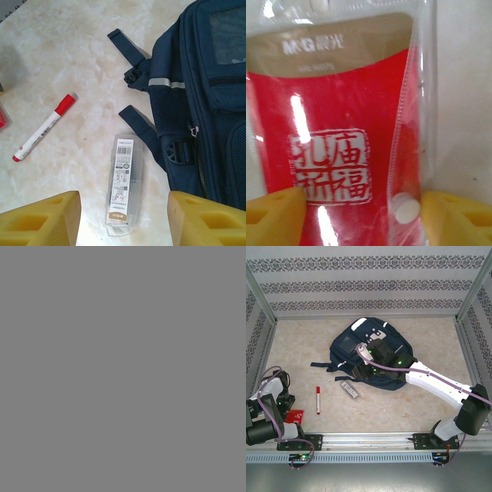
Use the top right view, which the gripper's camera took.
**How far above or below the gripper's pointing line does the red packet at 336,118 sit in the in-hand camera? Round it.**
0.04 m up.

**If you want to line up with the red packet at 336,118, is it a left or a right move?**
Left.

